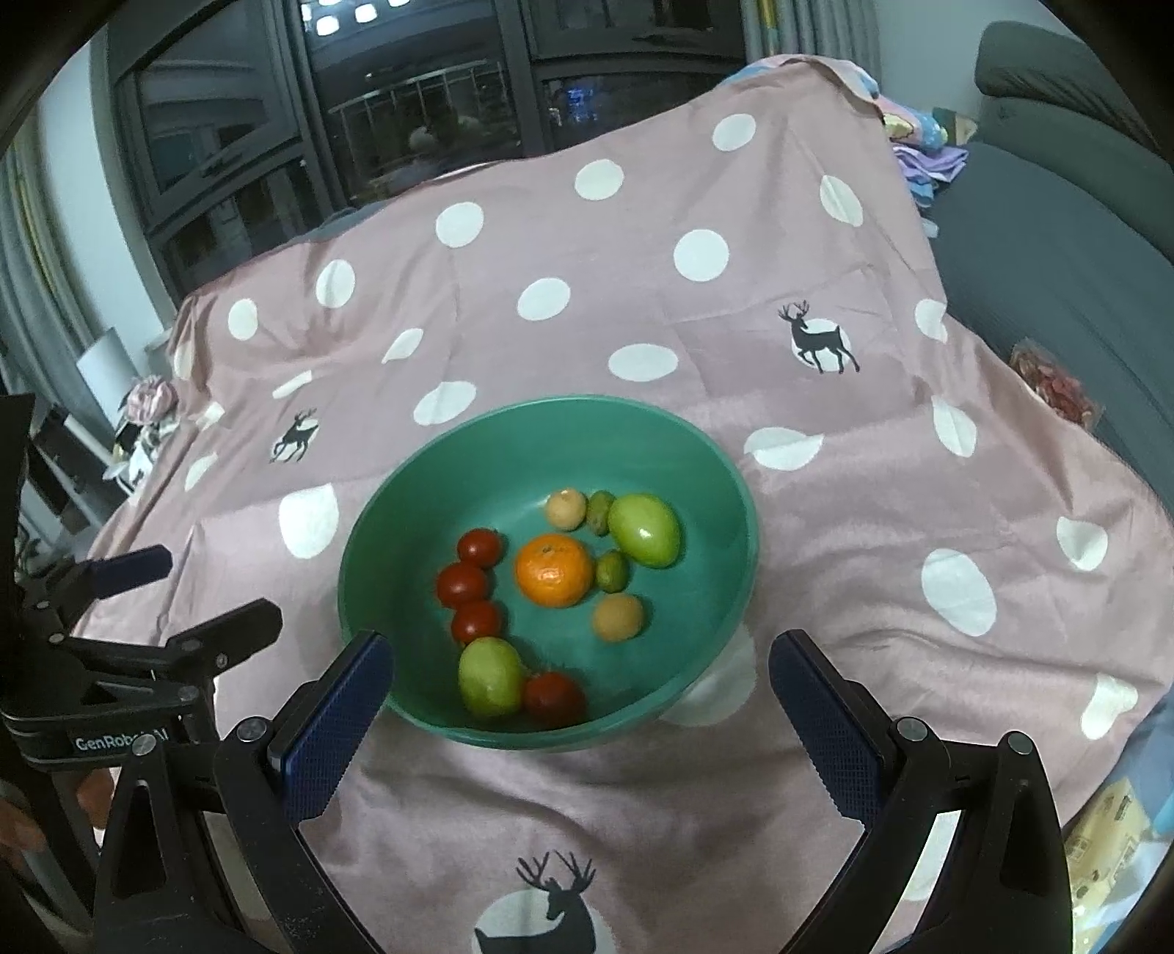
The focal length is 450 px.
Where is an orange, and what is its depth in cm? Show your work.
Pixel: (552, 568)
Edge pixels: (514, 570), (593, 570)
Apparent size = 593 − 514 = 79 px
Actual size ≈ 4.4 cm
Depth = focal length × actual size / apparent size = 450 × 4.4 / 79 = 25.1 cm
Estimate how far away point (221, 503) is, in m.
0.368
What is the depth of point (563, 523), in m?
0.293
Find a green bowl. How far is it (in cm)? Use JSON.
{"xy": [495, 468], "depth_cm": 29.4}
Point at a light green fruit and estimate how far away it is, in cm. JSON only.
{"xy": [491, 674], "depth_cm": 20.5}
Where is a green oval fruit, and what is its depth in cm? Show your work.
Pixel: (646, 528)
Edge pixels: (610, 531), (681, 531)
Apparent size = 681 − 610 = 71 px
Actual size ≈ 4.2 cm
Depth = focal length × actual size / apparent size = 450 × 4.2 / 71 = 26.6 cm
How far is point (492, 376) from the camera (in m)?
0.455
